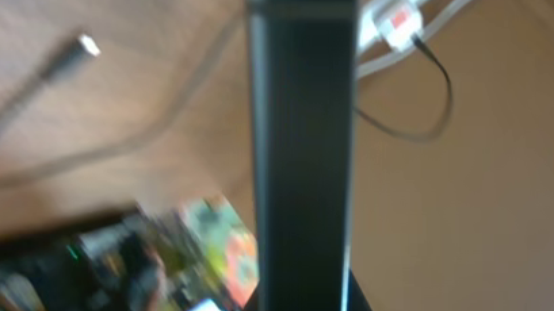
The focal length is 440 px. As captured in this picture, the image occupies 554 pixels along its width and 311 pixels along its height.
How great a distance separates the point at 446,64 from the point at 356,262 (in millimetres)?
452

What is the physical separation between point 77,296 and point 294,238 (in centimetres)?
51.6

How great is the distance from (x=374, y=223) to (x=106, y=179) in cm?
58.8

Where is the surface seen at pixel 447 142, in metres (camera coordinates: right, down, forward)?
(0.343, -0.026, 0.858)

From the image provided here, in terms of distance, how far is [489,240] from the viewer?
83.7 cm

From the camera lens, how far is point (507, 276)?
830 millimetres

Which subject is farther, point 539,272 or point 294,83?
point 539,272

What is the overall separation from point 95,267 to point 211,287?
6.251ft

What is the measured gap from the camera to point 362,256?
927 mm

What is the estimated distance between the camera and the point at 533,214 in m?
0.806

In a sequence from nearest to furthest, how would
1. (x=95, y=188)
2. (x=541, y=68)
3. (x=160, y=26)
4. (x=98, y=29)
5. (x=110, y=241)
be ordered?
(x=98, y=29) → (x=160, y=26) → (x=95, y=188) → (x=110, y=241) → (x=541, y=68)

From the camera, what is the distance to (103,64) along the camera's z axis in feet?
0.994

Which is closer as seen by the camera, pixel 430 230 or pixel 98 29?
pixel 98 29

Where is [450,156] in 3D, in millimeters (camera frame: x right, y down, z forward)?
(347, 1, 857)

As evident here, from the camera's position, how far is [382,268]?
2.996 ft

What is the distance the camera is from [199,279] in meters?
2.385

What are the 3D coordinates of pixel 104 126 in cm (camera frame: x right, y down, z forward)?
(-14.5, -2.5, 38.3)

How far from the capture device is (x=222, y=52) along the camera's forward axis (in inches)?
15.41

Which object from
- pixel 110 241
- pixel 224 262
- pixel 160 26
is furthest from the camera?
pixel 224 262

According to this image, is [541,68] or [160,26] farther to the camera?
[541,68]

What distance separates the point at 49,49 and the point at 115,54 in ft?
0.160

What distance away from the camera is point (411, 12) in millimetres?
478

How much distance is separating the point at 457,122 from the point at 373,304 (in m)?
0.417
